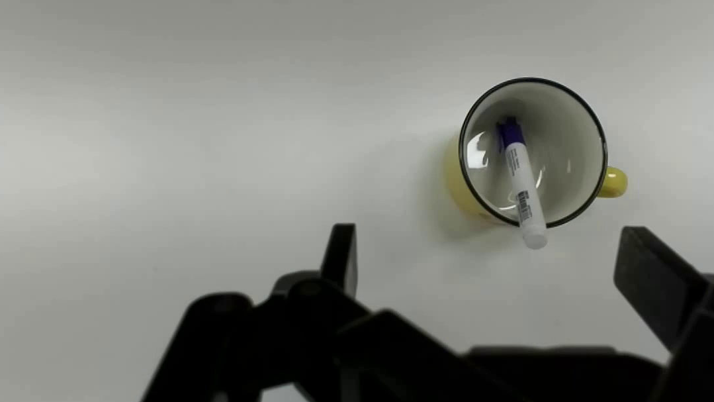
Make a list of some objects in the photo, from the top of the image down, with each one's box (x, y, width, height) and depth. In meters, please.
1. yellow mug: [444, 77, 183, 150]; 0.346 m
2. white marker pen: [497, 117, 50, 132]; 0.281 m

